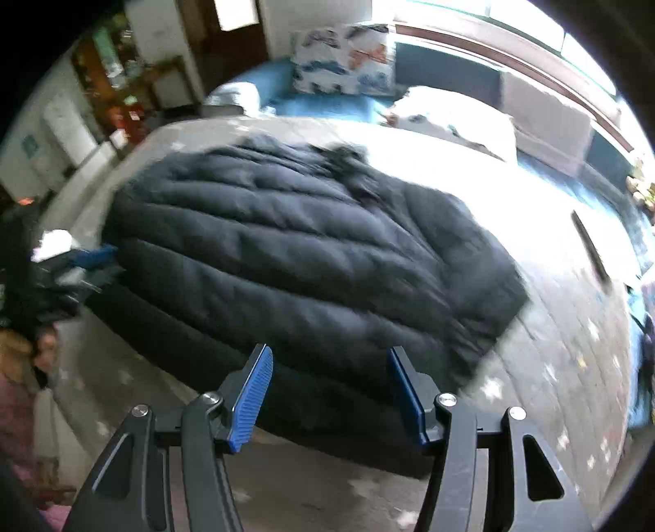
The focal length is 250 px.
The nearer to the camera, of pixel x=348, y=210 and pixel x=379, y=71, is pixel x=348, y=210.
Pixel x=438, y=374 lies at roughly 12.0 centimeters from the camera.
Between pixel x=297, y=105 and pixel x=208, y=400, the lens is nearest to pixel x=208, y=400.
